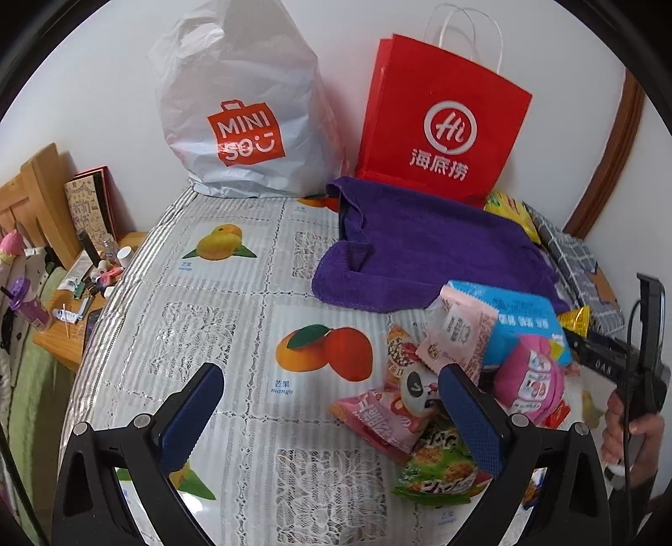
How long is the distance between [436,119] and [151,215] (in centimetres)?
63.7

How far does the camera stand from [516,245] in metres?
0.35

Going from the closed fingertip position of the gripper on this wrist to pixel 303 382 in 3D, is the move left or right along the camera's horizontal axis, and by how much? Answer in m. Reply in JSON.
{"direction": "left", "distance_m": 0.022}

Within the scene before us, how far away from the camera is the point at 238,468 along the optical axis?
0.470 ft

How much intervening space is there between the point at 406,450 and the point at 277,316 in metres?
0.16

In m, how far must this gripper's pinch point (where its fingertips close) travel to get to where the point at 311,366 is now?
0.08

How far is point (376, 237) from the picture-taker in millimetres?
324

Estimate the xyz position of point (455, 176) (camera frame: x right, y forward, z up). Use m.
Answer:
(0.194, 0.343, 0.182)

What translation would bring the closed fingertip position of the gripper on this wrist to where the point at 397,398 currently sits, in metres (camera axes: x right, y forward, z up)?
(0.042, 0.021, -0.033)

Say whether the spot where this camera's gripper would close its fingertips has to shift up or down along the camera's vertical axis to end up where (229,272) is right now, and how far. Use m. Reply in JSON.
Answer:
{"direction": "up", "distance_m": 0.055}

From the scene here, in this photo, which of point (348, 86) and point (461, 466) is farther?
point (348, 86)

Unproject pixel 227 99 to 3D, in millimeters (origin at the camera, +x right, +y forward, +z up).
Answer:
(-121, 220, 223)

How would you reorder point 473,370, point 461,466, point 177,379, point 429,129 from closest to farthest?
point 461,466, point 473,370, point 177,379, point 429,129

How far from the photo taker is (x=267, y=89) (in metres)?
0.21

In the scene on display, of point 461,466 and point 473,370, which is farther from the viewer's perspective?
point 473,370

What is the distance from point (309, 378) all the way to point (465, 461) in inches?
5.27

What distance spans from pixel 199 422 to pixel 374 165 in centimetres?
37.7

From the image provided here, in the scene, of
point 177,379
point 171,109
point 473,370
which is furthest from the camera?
point 171,109

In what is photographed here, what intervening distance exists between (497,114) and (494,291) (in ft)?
0.91

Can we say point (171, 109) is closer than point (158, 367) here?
No

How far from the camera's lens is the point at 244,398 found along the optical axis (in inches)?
7.06

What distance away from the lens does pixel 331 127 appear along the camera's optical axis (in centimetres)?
30.6

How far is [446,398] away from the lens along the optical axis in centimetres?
9.6

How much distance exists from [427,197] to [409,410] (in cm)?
33.3

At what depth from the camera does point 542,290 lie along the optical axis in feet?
0.94

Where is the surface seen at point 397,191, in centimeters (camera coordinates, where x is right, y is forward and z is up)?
(10.2, 36.5, 15.3)

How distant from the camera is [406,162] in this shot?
340 millimetres
